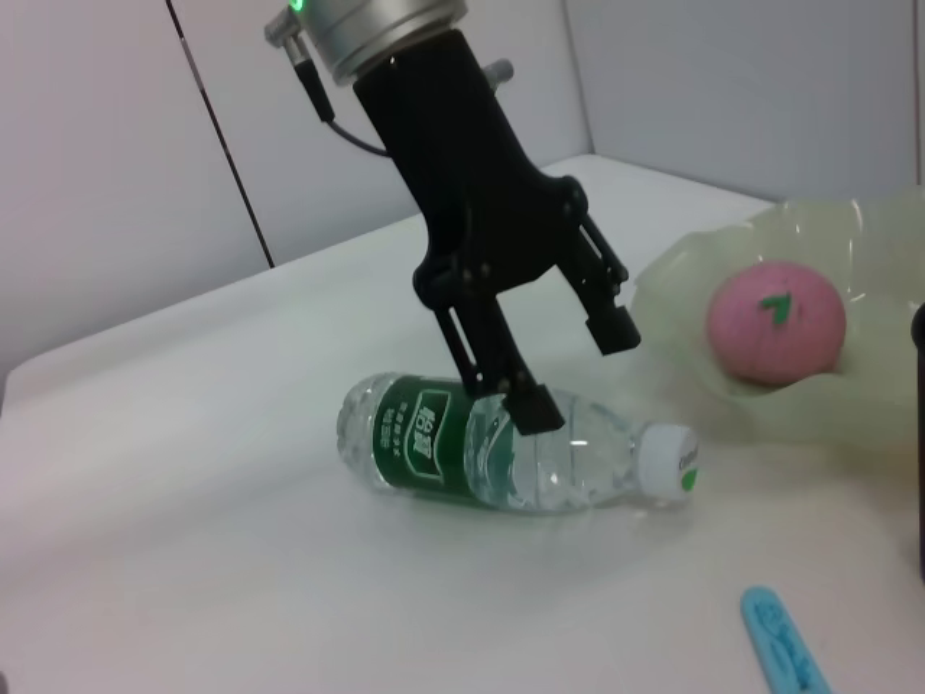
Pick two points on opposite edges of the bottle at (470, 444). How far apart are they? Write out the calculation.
Physical size ≈ 17.6 cm
Endpoints: (338, 430), (697, 468)
Apparent size = sqrt((697 - 338)^2 + (468 - 430)^2) = 361 px
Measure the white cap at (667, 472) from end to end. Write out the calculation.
Physical size ≈ 3.1 cm
Endpoints: (667, 425), (667, 499)
Apparent size = 499 - 425 = 74 px
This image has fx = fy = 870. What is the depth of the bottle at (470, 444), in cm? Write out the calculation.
Distance = focal length * physical size / apparent size = 870 * 17.6 / 361 = 42.4 cm
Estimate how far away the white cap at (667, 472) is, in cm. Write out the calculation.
Distance = focal length * physical size / apparent size = 870 * 3.1 / 74 = 36.4 cm
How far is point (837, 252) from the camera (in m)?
0.509
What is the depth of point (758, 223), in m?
0.521
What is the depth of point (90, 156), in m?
0.771
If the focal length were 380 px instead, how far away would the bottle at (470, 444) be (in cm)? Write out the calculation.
Distance = focal length * physical size / apparent size = 380 * 17.6 / 361 = 18.5 cm
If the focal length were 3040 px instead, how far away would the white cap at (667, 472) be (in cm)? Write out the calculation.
Distance = focal length * physical size / apparent size = 3040 * 3.1 / 74 = 127.4 cm
